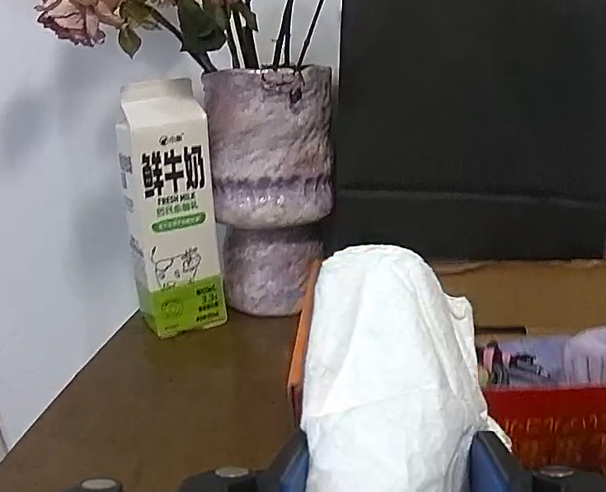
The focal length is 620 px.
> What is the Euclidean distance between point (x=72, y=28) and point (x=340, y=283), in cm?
38.6
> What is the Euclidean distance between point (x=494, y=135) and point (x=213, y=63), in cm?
28.1
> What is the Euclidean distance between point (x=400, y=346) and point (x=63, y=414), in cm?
38.4
